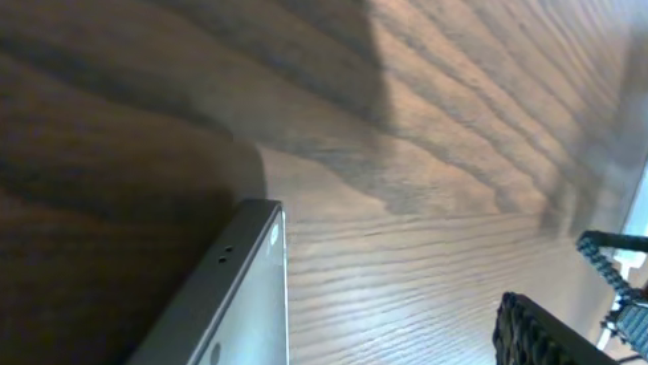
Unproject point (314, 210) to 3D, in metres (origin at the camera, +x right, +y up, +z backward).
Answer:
(-0.002, -0.007, -0.116)

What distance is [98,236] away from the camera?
0.08m

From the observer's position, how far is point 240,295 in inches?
2.95

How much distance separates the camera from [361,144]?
0.393 feet

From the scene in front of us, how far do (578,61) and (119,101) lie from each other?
230mm

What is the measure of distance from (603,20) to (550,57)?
72 mm

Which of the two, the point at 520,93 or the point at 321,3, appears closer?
the point at 321,3

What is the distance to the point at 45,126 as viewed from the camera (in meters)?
0.07

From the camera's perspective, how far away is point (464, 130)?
6.17 inches

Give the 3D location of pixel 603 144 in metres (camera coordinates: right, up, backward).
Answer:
(0.214, 0.029, -0.309)

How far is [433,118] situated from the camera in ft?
0.46

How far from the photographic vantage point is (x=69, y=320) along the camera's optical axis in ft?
0.27

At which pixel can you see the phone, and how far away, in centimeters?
[240, 311], 7.6 centimeters

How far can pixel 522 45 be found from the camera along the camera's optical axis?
168mm

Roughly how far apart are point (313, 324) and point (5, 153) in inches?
3.54

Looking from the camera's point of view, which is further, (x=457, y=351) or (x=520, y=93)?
(x=457, y=351)

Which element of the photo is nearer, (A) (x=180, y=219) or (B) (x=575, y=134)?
(A) (x=180, y=219)

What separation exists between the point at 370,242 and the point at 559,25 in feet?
0.47
